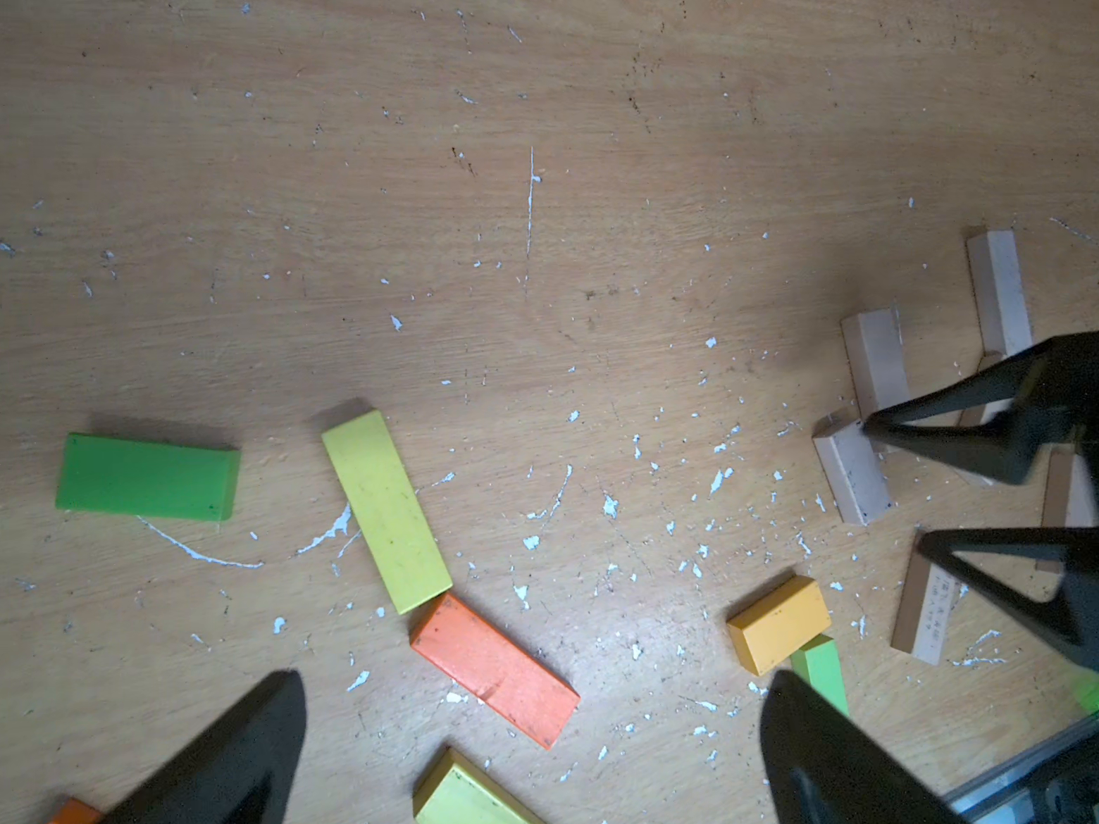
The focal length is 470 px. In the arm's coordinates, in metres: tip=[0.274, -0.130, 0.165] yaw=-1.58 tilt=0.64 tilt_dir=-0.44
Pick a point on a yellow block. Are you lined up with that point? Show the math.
Yellow block: at (358, 444)
Where the gripper would land, going straight down: (436, 571)
Gap right in the image ≈ -0.038 m
Gap up in the image ≈ 0.058 m
Image right, in the arm's axes = (cos(yaw), sin(yaw)) = (cos(-1.58), sin(-1.58)) = (-0.009, -1.000)
Image up, in the arm's axes = (-sin(yaw), cos(yaw)) = (1.000, -0.009)
Move = gap right × image right + gap up × image up = -0.038 × (-0.009, -1.000) + 0.058 × (1.000, -0.009) = (0.058, 0.037) m
Target = tip + move = (0.274, -0.130) + (0.058, 0.037) = (0.332, -0.093) m
Distance to move = √(0.058² + 0.037²) = 0.069 m
Lined up (within 0.02 m)? 0.069 ≥ 0.02, so no
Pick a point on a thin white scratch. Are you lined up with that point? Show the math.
Thin white scratch: at (189, 550)
Where the gripper would land, going straight down: (436, 571)
Gap right in the image ≈ -0.109 m
Gap up in the image ≈ 0.013 m
Image right, in the arm's axes = (cos(yaw), sin(yaw)) = (cos(-1.58), sin(-1.58)) = (-0.009, -1.000)
Image up, in the arm's axes = (-sin(yaw), cos(yaw)) = (1.000, -0.009)
Move = gap right × image right + gap up × image up = -0.109 × (-0.009, -1.000) + 0.013 × (1.000, -0.009) = (0.014, 0.109) m
Target = tip + move = (0.274, -0.130) + (0.014, 0.109) = (0.288, -0.021) m
Distance to move = √(0.014² + 0.109²) = 0.110 m
Lined up (within 0.02 m)? 0.110 ≥ 0.02, so no
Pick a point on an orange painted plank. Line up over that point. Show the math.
Orange painted plank: at (457, 641)
Where the gripper would land, going straight down: (436, 571)
Gap right in the image ≈ 0.010 m
Gap up in the image ≈ -0.032 m
Image right, in the arm's axes = (cos(yaw), sin(yaw)) = (cos(-1.58), sin(-1.58)) = (-0.009, -1.000)
Image up, in the arm's axes = (-sin(yaw), cos(yaw)) = (1.000, -0.009)
Move = gap right × image right + gap up × image up = 0.010 × (-0.009, -1.000) + (-0.032) × (1.000, -0.009) = (-0.032, -0.010) m
Target = tip + move = (0.274, -0.130) + (-0.032, -0.010) = (0.242, -0.140) m
Distance to move = √((-0.032)² + (-0.010)²) = 0.034 m
Lined up before moving (within 0.02 m)? 0.034 ≥ 0.02, so no
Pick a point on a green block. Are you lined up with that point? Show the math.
Green block: at (119, 477)
Where the gripper would land, going straight down: (436, 571)
Gap right in the image ≈ -0.132 m
Gap up in the image ≈ 0.044 m
Image right, in the arm's axes = (cos(yaw), sin(yaw)) = (cos(-1.58), sin(-1.58)) = (-0.009, -1.000)
Image up, in the arm's axes = (-sin(yaw), cos(yaw)) = (1.000, -0.009)
Move = gap right × image right + gap up × image up = -0.132 × (-0.009, -1.000) + 0.044 × (1.000, -0.009) = (0.045, 0.132) m
Target = tip + move = (0.274, -0.130) + (0.045, 0.132) = (0.319, 0.002) m
Distance to move = √(0.045² + 0.132²) = 0.139 m
Lined up (within 0.02 m)? 0.139 ≥ 0.02, so no
